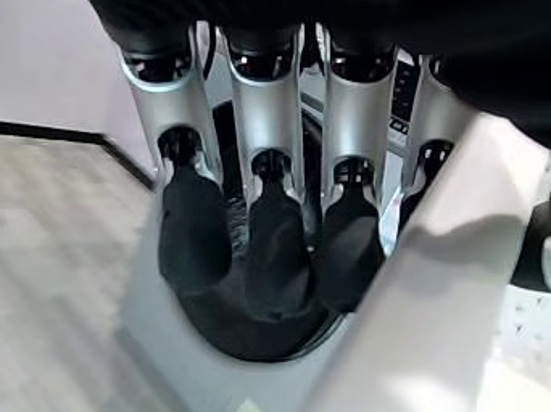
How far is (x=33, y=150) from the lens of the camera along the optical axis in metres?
1.600

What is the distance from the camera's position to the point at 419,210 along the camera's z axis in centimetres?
11.2

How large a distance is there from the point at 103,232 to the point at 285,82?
4.260 feet

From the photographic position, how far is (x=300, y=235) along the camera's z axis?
13.2cm

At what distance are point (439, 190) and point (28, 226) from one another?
4.302 ft

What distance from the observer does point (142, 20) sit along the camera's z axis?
0.289ft

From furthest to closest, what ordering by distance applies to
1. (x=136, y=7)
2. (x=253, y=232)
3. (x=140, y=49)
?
1. (x=253, y=232)
2. (x=140, y=49)
3. (x=136, y=7)

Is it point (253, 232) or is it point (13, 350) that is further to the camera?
point (13, 350)

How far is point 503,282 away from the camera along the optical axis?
99 millimetres

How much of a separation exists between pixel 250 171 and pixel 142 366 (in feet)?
3.090

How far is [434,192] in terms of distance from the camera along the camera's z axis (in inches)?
4.43

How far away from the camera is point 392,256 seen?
0.106 metres

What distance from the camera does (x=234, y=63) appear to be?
0.122 meters

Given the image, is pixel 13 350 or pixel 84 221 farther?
pixel 84 221

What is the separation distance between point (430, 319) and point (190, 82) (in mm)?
77

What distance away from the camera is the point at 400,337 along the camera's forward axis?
0.092m

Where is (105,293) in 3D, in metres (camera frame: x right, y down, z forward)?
(-0.376, 0.197, 1.130)

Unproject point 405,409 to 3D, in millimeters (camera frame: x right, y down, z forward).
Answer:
(22, 35, 82)

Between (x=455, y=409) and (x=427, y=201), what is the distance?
4.5 centimetres

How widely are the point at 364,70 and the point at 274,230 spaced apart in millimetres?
46

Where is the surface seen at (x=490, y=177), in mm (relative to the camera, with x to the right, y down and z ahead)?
(49, -6, 111)

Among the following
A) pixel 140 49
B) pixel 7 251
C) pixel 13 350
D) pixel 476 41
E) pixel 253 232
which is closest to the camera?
pixel 476 41
